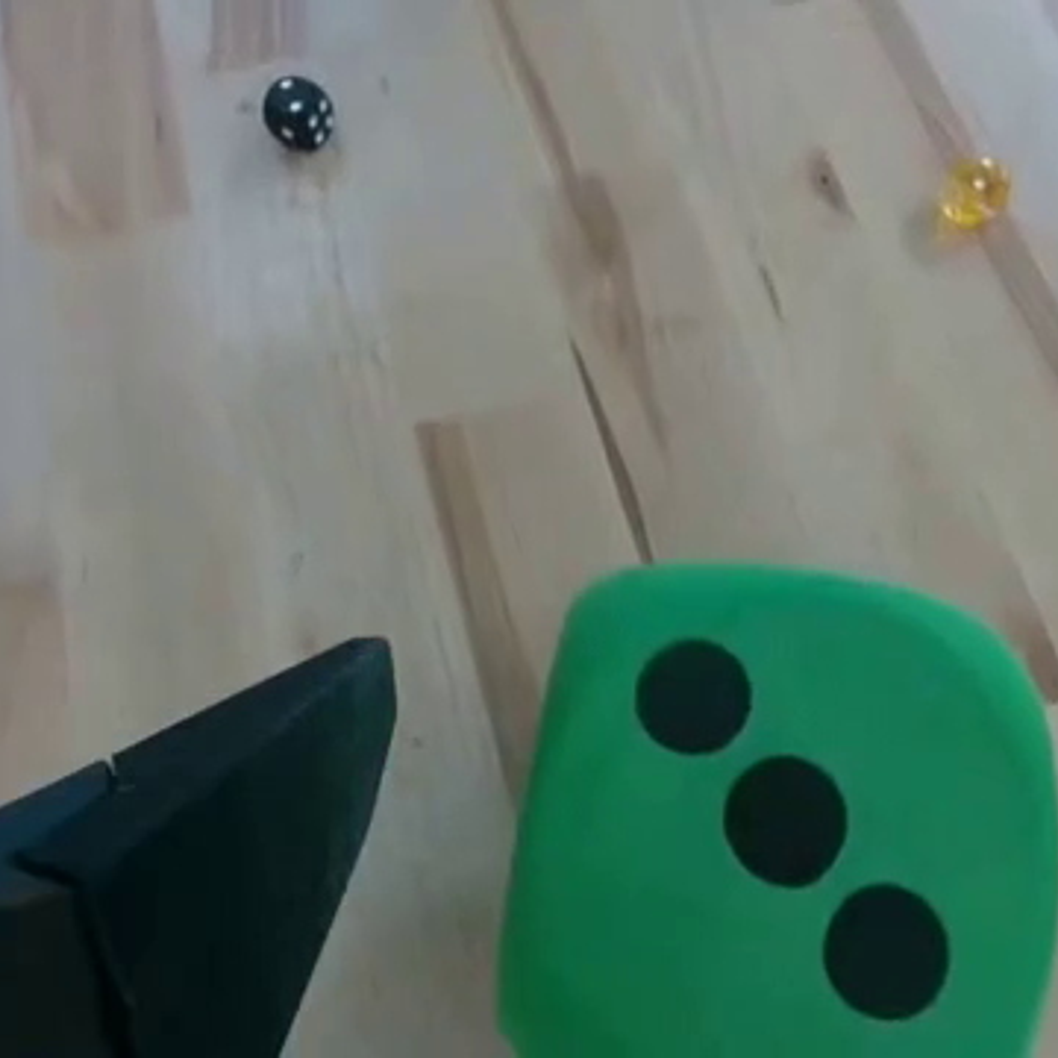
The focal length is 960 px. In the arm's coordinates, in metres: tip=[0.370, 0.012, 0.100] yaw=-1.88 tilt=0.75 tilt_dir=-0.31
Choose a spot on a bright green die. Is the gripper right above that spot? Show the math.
Bright green die: at (783, 897)
Going straight down, the gripper lands at: (744, 736)
Error right in the image ≈ 0.005 m
Error up in the image ≈ -0.022 m
Image right, in the arm's axes = (cos(yaw), sin(yaw)) = (cos(-1.88), sin(-1.88)) = (-0.304, -0.953)
Image up, in the arm's axes = (-sin(yaw), cos(yaw)) = (0.953, -0.304)
Move = error right · image right + error up · image up = 0.005 · (-0.304, -0.953) + (-0.022) · (0.953, -0.304) = (-0.022, 0.002) m
Target = tip + move = (0.370, 0.012) + (-0.022, 0.002) = (0.348, 0.014) m
Distance to move = √((-0.022)² + 0.002²) = 0.022 m
Lined up (within 0.02 m)? 0.022 ≥ 0.02, so no
